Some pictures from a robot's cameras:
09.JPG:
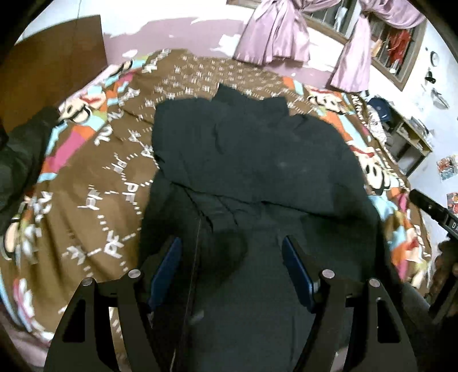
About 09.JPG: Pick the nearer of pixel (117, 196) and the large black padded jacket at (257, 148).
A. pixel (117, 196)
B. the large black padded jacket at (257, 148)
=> A
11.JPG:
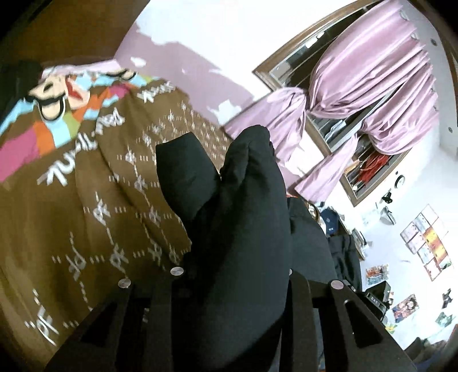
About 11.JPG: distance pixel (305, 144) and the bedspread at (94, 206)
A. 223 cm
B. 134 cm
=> B
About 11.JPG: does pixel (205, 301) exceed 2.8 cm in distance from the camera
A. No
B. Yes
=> B
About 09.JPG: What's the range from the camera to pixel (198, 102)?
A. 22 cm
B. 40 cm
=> B
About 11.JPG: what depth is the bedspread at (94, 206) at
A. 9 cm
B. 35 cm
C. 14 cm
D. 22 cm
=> D
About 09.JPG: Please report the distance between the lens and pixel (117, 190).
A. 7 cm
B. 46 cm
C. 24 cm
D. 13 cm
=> C
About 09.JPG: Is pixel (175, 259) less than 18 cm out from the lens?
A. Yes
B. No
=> A
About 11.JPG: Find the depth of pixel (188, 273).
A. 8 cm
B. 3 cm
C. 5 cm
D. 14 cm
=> A
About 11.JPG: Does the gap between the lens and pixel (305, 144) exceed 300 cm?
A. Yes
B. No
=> B
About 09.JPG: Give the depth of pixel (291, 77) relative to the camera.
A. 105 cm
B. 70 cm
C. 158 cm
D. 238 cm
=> A
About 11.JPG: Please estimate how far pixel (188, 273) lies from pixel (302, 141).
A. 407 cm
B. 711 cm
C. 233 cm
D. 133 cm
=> D
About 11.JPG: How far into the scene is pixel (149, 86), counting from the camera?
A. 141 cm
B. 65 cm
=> B
